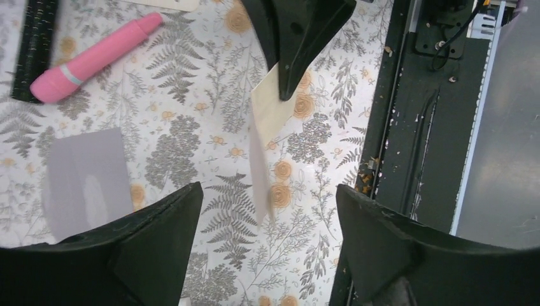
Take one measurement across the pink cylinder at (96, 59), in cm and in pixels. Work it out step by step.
Physical span: about 23.5 cm
Edges: (34, 96), (162, 21)
Span in pixels = sqrt((162 - 34)^2 + (96 - 21)^2) = 148 px
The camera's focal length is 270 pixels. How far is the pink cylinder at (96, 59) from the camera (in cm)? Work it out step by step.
Depth = focal length * physical span / span in pixels = 270 * 23.5 / 148 = 42.9 cm
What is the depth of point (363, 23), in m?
0.425
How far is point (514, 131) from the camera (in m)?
0.404
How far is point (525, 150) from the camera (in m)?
0.402
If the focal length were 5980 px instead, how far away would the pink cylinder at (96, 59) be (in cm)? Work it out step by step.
Depth = focal length * physical span / span in pixels = 5980 * 23.5 / 148 = 949.5 cm
